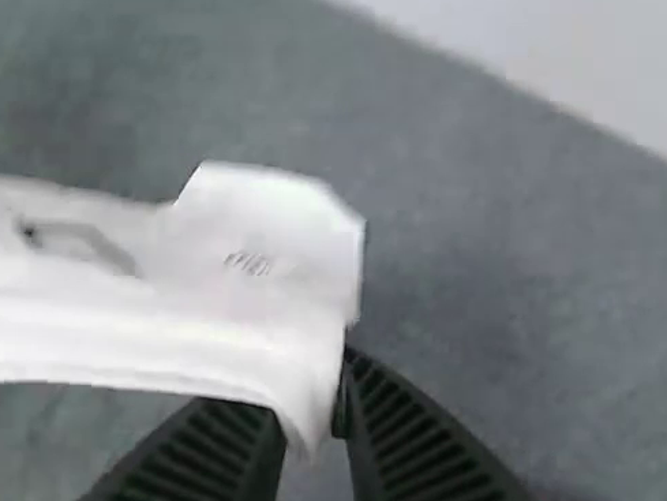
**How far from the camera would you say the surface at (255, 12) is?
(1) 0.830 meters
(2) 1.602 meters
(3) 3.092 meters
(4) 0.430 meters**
(4) 0.430 meters

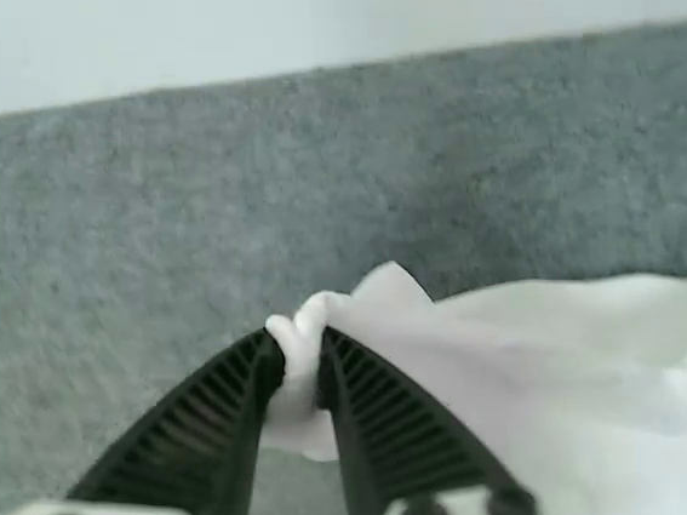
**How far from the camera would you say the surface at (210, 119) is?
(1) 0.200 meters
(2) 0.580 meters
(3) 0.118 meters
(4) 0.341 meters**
(4) 0.341 meters

